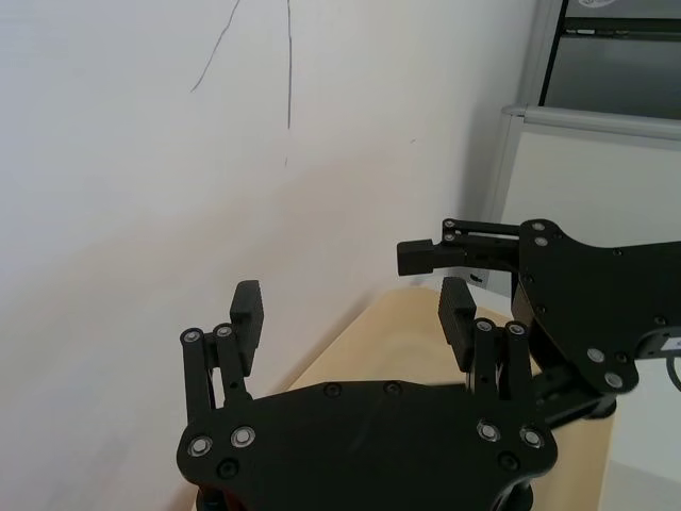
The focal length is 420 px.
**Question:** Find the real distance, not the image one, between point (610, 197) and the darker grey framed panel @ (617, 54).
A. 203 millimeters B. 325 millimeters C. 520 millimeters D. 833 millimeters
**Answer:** B

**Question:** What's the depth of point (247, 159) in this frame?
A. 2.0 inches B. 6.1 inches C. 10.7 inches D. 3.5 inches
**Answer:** C

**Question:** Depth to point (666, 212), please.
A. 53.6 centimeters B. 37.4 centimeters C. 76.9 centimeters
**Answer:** A

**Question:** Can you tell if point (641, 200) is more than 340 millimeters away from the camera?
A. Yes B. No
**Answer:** A

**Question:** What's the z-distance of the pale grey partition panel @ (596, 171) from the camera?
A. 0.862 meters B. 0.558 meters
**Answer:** B

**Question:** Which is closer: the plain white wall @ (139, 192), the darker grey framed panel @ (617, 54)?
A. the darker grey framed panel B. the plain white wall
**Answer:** B

